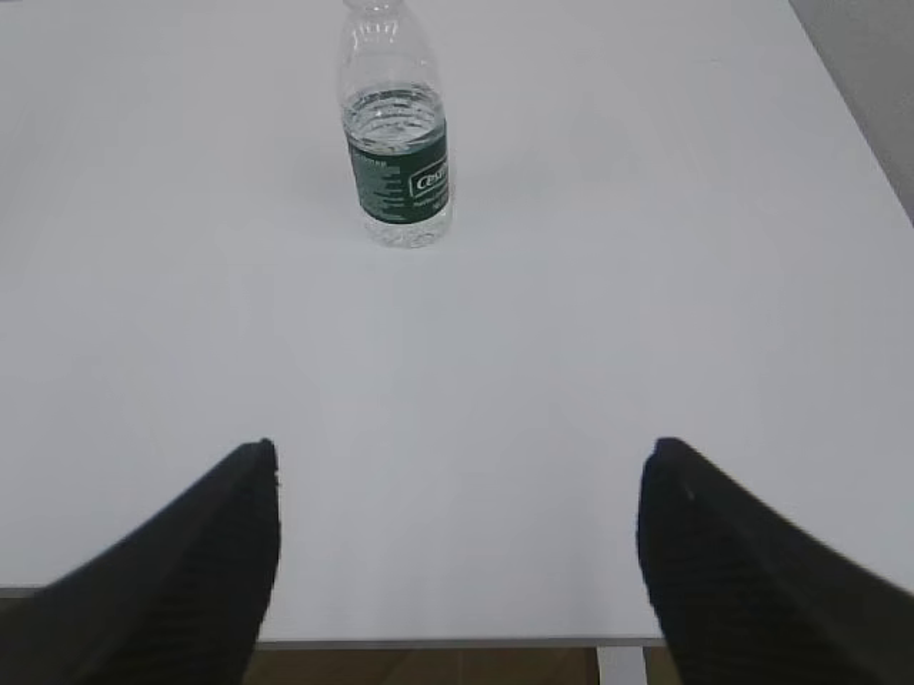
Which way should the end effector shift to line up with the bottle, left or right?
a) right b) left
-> b
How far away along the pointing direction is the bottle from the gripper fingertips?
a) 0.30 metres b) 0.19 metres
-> a
